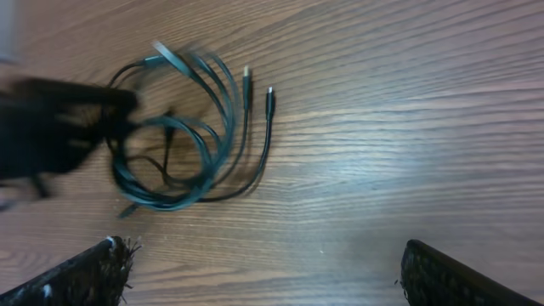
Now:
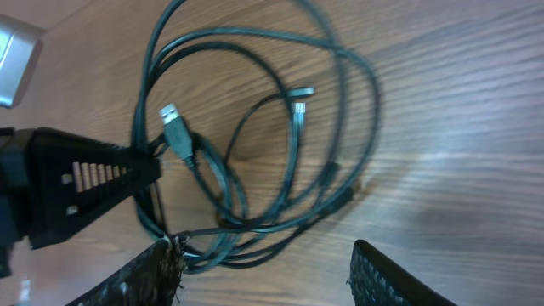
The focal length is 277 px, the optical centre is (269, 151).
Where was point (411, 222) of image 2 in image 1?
[291, 176]
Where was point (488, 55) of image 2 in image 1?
[342, 29]
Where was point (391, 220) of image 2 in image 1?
[275, 177]
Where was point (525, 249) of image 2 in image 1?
[374, 185]
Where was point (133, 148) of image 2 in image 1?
moved
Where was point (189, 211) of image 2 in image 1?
[91, 198]
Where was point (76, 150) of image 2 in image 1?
moved
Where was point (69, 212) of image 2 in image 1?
moved
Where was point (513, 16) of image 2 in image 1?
out of view
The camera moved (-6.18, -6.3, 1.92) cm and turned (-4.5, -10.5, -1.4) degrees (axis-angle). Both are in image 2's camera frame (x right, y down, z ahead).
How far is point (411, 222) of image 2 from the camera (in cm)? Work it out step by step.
Same point in image 1: (291, 176)
Lens distortion: small
With the camera's turn undone = (291, 176) rotated by (4.5, 10.5, 1.4) degrees = (343, 156)
Disparity in x = 343 - 411 = -68 px
Pixels from centre = 343 - 269 = 74 px
Depth = (focal length · move right - pixels from centre · move ahead) / disparity = (277 · (-6.18) - 74 · 1.92) / (-68) = (-1711.86 - 142.08) / (-68) = -1853.94 / (-68) = 27.3 cm
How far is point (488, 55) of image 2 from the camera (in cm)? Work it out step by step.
Same point in image 1: (342, 29)
Lens distortion: small
With the camera's turn undone = (342, 29) rotated by (4.5, 10.5, 1.4) degrees = (408, -5)
Disparity in x = 408 - 488 = -80 px
Pixels from centre = 408 - 269 = 139 px
Depth = (focal length · move right - pixels from centre · move ahead) / disparity = (277 · (-6.18) - 139 · 1.92) / (-80) = (-1711.86 - 266.88) / (-80) = -1978.74 / (-80) = 24.7 cm
